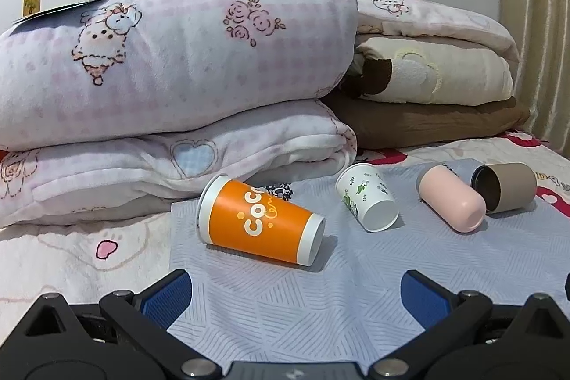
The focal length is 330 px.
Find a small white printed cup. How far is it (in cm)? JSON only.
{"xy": [367, 202], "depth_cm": 41.0}
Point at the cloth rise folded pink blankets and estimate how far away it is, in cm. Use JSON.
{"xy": [166, 100], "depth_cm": 41.3}
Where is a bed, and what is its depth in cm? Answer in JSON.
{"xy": [48, 259], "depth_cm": 34.8}
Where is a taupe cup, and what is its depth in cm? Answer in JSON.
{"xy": [506, 186], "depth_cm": 41.5}
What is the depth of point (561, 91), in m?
0.914
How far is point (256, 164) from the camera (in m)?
0.488
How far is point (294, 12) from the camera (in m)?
0.426
